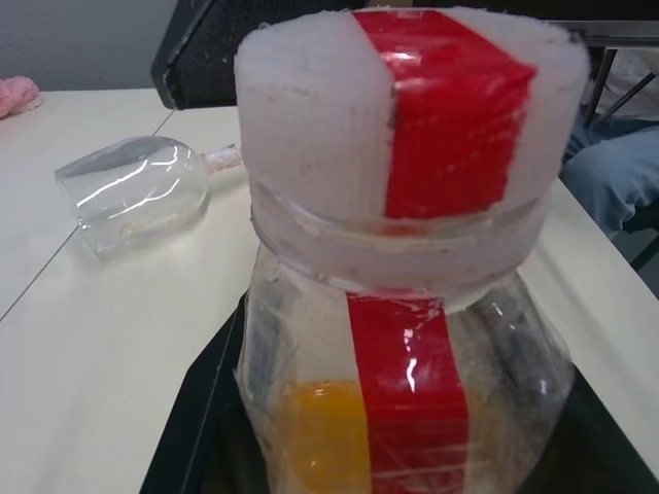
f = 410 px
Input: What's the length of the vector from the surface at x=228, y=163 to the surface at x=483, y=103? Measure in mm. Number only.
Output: 256
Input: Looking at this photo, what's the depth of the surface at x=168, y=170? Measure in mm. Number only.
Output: 276
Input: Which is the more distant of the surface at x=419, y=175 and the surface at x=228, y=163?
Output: surface at x=228, y=163
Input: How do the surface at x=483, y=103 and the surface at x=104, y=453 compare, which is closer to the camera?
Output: surface at x=483, y=103
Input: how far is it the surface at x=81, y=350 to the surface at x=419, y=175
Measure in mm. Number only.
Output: 223
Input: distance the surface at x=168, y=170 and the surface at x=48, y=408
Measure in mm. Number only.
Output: 156
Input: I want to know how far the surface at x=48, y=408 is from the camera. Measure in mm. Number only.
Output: 197
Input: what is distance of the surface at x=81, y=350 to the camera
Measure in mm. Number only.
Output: 224
